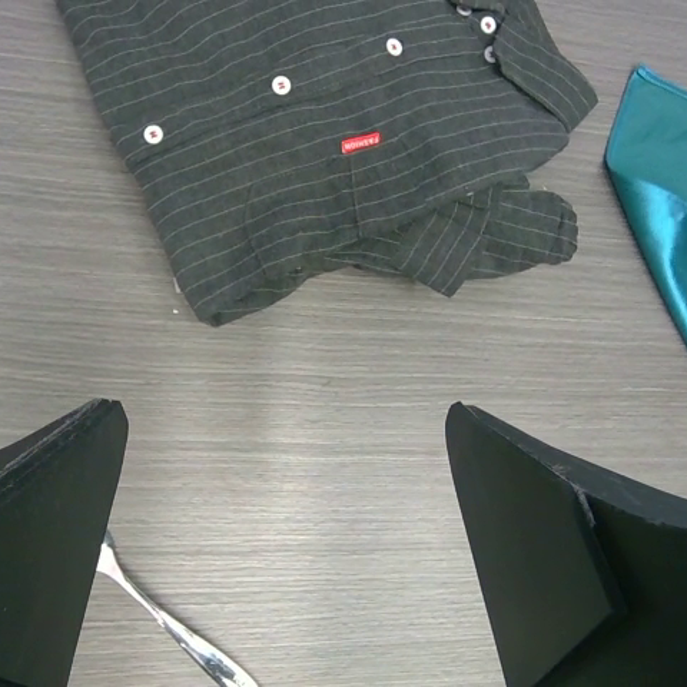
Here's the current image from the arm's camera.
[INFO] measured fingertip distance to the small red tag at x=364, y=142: 24.6 cm.
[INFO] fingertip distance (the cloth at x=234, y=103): 26.3 cm.
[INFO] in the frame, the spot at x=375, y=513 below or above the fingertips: Below.
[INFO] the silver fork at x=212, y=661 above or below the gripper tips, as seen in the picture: Below.
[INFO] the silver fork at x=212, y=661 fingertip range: 26.9 cm.
